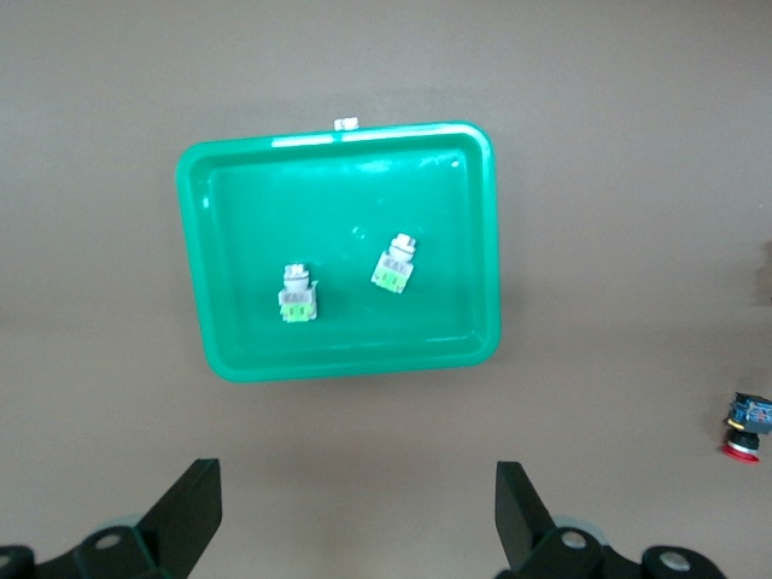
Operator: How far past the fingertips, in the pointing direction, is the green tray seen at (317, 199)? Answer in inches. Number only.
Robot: 14.4
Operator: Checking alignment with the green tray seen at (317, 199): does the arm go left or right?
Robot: left
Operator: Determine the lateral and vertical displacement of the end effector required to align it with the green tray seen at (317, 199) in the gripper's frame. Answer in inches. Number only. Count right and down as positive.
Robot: [-2.7, -5.3]
